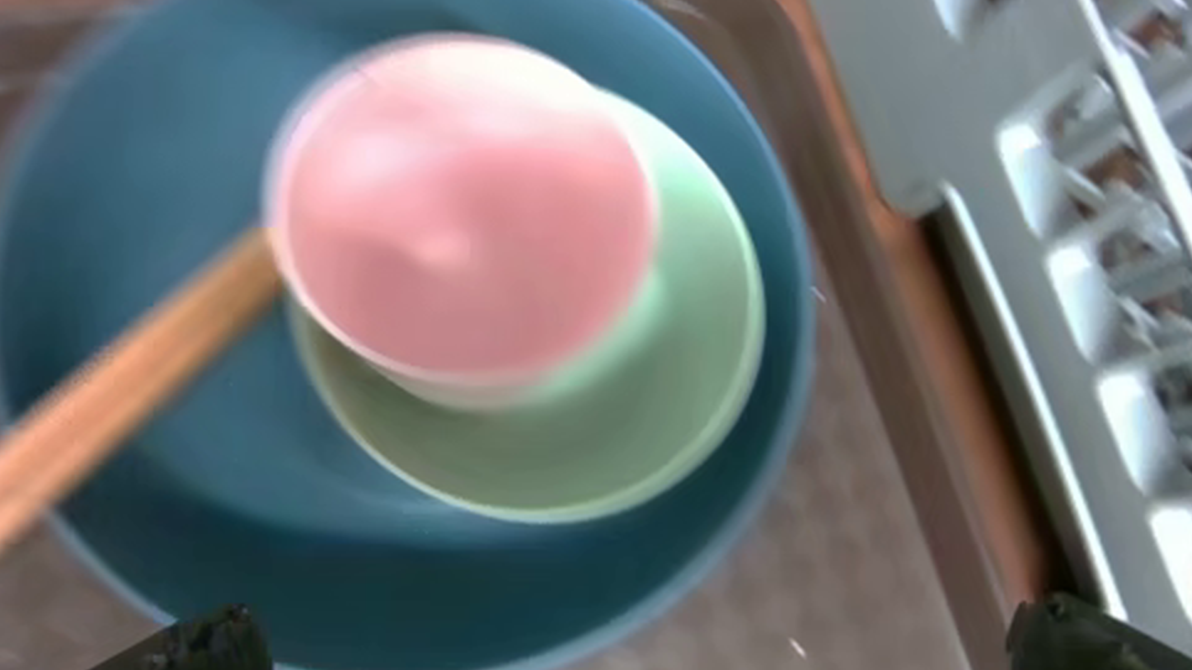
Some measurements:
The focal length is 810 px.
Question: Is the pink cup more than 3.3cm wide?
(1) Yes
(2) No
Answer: 1

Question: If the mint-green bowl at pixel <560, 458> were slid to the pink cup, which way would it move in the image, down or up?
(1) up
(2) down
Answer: 1

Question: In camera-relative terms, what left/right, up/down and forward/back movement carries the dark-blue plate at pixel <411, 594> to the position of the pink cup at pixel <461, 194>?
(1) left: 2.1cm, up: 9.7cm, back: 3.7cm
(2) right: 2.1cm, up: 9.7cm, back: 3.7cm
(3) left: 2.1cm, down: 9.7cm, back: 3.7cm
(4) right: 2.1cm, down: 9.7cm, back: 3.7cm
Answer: 2

